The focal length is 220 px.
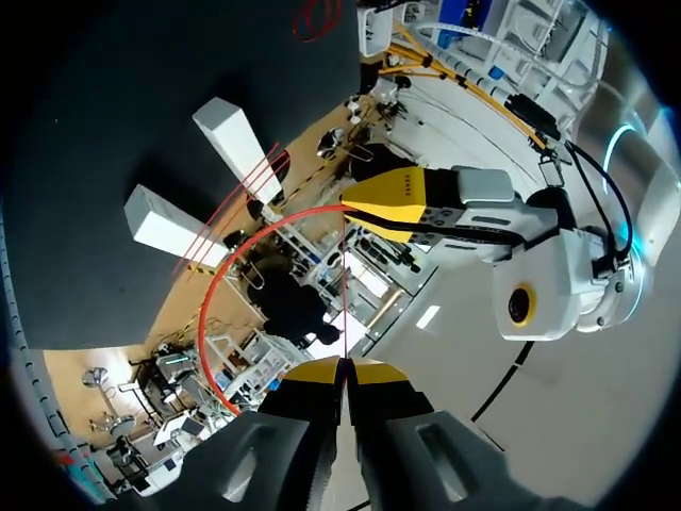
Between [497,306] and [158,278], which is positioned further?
[158,278]

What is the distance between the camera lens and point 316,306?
175.1 cm

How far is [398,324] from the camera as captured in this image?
5.728m

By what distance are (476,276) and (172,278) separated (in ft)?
14.474

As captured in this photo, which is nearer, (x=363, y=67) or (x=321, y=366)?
(x=321, y=366)

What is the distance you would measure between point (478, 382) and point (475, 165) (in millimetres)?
2514

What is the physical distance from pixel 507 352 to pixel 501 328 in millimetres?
2197

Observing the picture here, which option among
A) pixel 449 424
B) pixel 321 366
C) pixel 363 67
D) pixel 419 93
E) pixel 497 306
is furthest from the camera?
pixel 419 93

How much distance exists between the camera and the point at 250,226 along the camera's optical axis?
6.617 feet

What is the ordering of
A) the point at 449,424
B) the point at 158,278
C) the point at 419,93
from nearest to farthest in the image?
1. the point at 449,424
2. the point at 158,278
3. the point at 419,93

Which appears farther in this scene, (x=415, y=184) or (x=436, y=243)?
(x=436, y=243)

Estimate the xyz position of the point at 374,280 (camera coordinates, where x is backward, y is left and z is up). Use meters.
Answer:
(-5.970, -0.745, -0.536)

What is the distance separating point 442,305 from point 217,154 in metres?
4.753

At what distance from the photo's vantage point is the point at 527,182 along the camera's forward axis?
5.985 ft

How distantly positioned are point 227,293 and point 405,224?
274.3 cm

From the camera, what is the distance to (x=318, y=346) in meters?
2.188

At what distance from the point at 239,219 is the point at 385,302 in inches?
189.07

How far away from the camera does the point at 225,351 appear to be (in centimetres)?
342.0

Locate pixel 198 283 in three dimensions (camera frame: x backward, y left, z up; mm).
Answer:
(-1816, 1421, -224)

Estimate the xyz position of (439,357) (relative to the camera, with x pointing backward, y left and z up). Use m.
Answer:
(-2.818, -1.350, -1.391)

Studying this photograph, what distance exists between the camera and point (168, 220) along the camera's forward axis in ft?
1.001

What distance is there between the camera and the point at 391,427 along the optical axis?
48mm

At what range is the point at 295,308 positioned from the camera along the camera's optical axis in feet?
5.448
